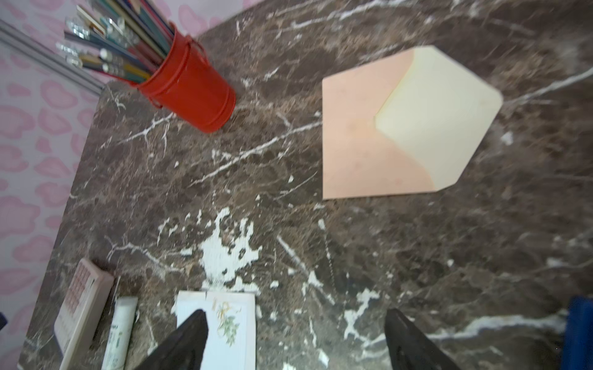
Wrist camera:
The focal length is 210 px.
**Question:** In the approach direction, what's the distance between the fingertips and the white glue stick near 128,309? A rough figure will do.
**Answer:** Approximately 136mm

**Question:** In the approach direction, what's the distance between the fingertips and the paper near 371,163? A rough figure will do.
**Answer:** Approximately 153mm

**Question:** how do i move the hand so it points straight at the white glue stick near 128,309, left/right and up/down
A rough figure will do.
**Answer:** Left 242mm and down 201mm

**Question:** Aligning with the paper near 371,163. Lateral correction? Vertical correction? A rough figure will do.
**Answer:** Right 87mm and up 4mm

